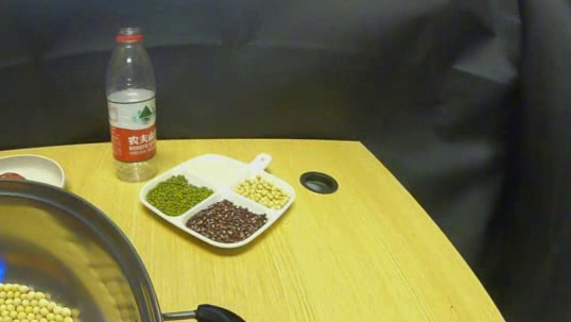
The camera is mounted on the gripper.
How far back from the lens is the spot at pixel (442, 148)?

660 mm

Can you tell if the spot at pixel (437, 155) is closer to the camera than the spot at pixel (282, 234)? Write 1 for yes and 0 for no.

0

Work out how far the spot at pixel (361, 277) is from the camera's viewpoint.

328 mm

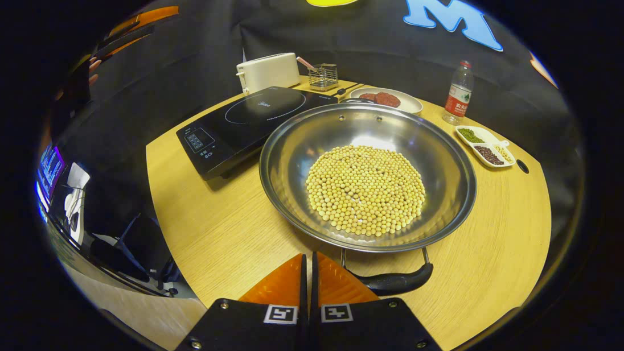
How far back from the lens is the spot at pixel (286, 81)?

588 mm

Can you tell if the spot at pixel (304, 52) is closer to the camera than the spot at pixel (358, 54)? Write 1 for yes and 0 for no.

0

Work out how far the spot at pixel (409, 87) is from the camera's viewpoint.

517 mm

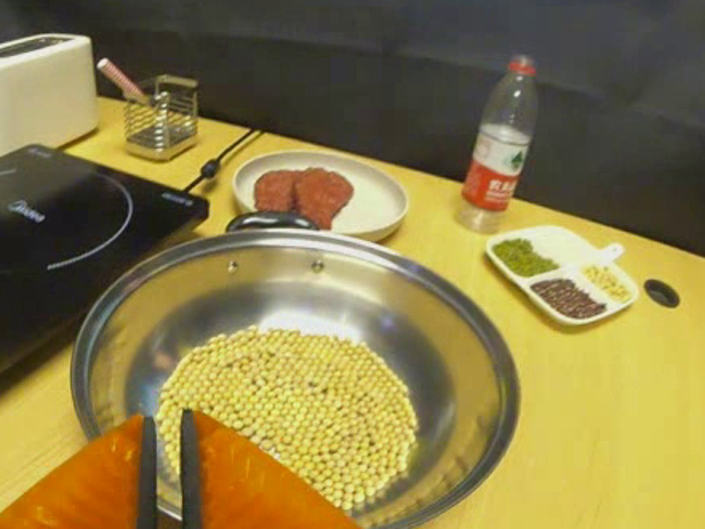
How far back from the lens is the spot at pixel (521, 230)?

598 mm

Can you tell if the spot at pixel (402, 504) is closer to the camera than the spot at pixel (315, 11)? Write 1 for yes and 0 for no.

1

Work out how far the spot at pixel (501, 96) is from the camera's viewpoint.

542 mm

